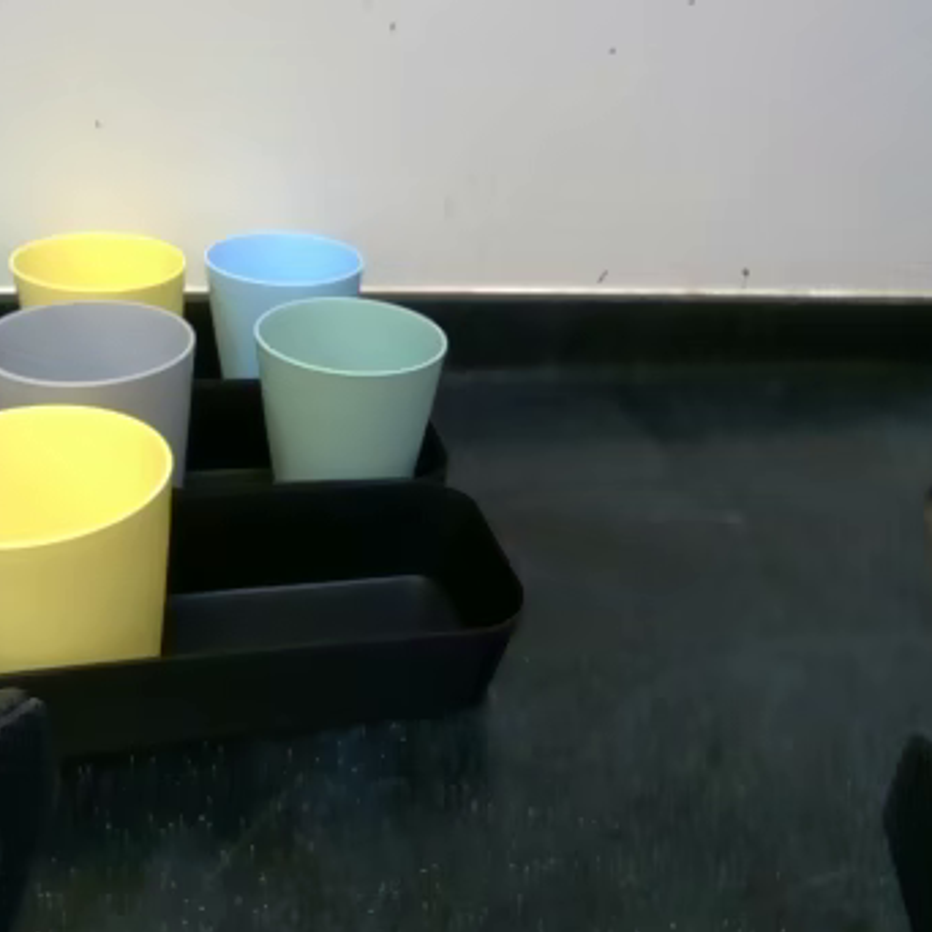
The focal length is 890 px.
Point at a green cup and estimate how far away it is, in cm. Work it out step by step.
Position in the image: (325, 407)
Endpoints: (264, 390), (436, 386)
Apparent size = √((436 - 264)² + (390 - 386)²) = 172 px
Real size ≈ 6.7 cm
Depth = focal length × real size / apparent size = 890 × 6.7 / 172 = 34.7 cm
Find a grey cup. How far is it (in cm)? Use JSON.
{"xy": [96, 352], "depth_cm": 35.2}
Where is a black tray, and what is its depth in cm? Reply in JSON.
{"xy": [344, 587], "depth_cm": 35.6}
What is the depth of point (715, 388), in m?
0.597
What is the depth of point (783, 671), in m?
0.347
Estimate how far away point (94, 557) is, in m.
0.236
